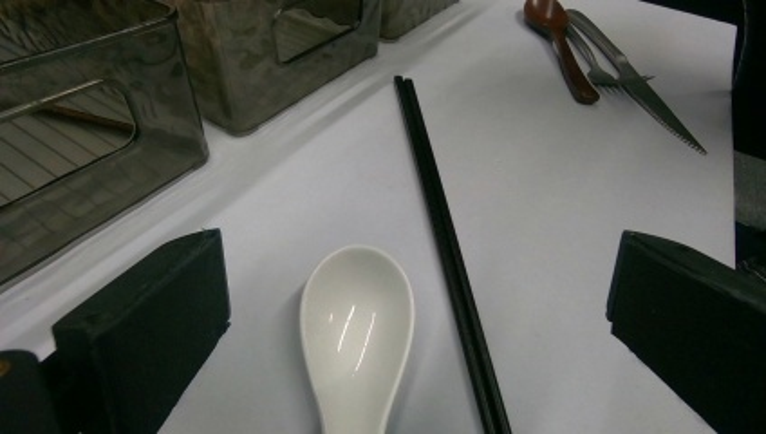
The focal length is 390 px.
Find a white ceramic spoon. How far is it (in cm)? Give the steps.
Location: (356, 330)
Endpoints: (300, 339), (411, 339)
Size in pixels = 411 - 300 = 111 px
True size ~ 3.9 cm
Distance = focal length * true size / size in pixels = 390 * 3.9 / 111 = 13.7 cm
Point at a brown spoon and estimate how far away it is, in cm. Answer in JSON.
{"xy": [564, 44], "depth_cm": 34.2}
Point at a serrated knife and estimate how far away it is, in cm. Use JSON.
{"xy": [653, 94], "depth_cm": 30.8}
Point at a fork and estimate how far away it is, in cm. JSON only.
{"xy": [598, 67], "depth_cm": 33.1}
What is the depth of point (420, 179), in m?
0.221
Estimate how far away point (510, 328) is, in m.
0.165
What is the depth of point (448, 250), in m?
0.184
